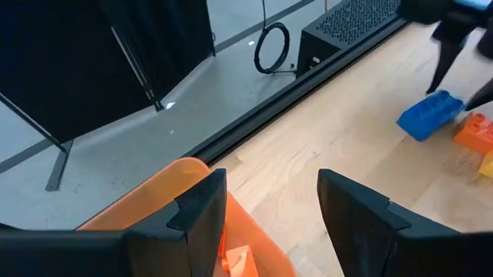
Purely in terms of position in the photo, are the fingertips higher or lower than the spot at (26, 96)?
lower

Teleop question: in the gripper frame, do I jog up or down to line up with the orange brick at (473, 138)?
down

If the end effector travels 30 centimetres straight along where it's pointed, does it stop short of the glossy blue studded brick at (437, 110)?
no

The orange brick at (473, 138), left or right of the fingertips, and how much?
22.0 centimetres right

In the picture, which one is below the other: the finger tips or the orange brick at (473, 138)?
the finger tips

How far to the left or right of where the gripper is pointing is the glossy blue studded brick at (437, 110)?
19.1 centimetres right

